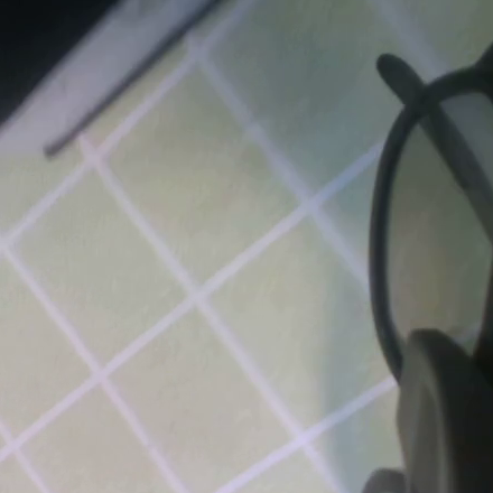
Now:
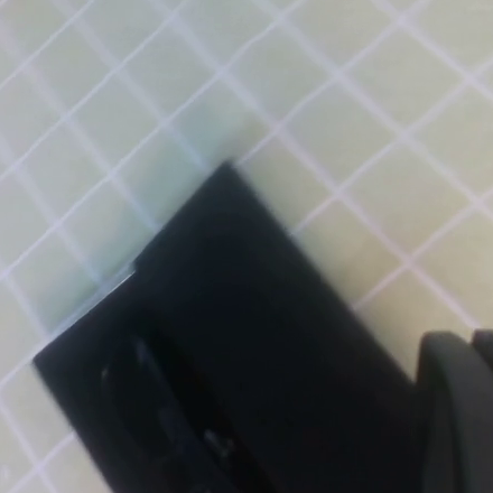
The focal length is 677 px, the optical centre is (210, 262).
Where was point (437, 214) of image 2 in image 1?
out of view
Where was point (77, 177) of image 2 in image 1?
out of view
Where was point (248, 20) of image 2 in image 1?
out of view
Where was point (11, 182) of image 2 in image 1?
out of view
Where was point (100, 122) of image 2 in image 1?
out of view
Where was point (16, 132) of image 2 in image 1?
out of view
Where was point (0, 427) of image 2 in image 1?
out of view
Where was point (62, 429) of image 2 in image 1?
out of view
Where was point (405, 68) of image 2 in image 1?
out of view
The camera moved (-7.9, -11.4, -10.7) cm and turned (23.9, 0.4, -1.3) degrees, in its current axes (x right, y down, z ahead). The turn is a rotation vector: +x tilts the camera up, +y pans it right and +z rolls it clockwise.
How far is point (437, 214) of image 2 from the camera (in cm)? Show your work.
In image 1: out of view, so can't triangulate
Estimated depth ≈ 33.9 cm
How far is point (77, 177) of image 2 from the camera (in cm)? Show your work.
In image 1: out of view, so can't triangulate
Estimated depth ≈ 40.5 cm
